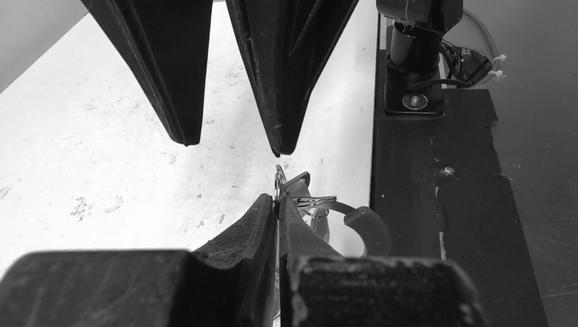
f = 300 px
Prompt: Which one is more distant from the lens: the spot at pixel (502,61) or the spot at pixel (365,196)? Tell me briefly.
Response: The spot at pixel (502,61) is the more distant one.

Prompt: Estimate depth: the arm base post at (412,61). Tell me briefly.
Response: Its depth is about 14.9 in.

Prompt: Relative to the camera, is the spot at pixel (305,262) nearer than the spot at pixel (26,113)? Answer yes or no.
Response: Yes.

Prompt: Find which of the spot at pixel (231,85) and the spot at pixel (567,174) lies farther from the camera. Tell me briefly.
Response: I think the spot at pixel (231,85).

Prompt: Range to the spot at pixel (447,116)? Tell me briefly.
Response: 14.1 in from the camera.

